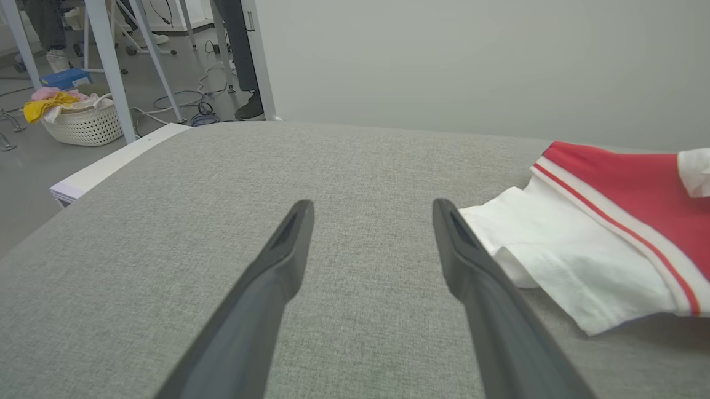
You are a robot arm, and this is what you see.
(1) What is the depth value of the white frame legs at 109,58, in cm? Return JSON.
Solution: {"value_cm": 81.2}
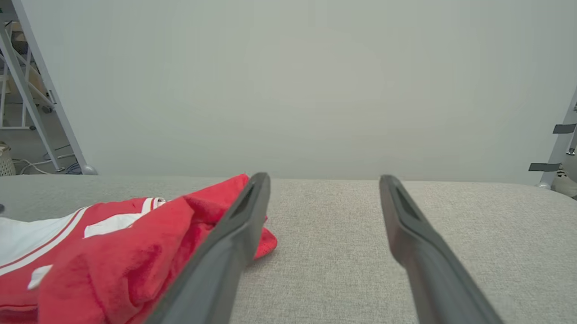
(2) What is the depth value of the garment at 97,259, in cm? Return JSON.
Solution: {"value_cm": 17.3}
